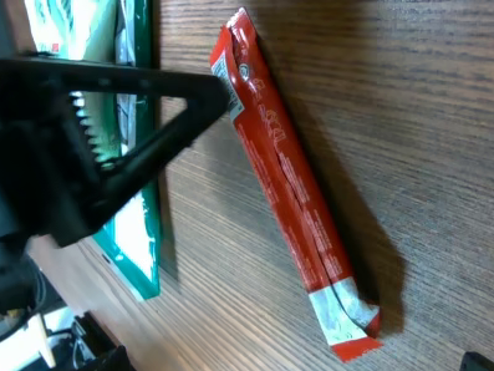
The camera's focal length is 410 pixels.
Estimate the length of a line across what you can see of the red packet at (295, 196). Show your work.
Real size ≈ 14.9 cm
Opposite edges: (221, 30), (365, 351)
Apparent size = √((365 − 221)² + (351 − 30)²) = 352 px
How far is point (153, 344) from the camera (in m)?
0.402
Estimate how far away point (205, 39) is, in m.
0.195
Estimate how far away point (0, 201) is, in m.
0.125
